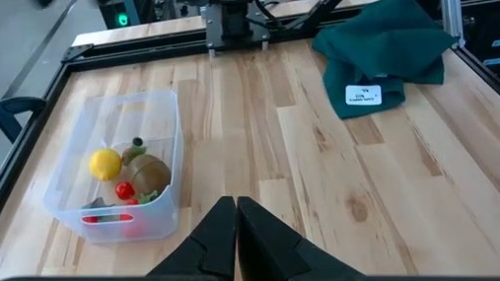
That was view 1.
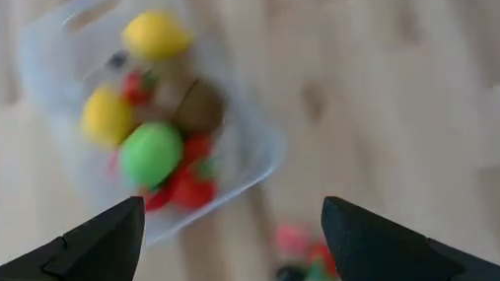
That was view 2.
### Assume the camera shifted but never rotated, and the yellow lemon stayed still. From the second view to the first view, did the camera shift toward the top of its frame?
Yes

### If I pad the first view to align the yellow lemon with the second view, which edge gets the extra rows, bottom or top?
Bottom

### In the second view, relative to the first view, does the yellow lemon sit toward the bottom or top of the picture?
Top

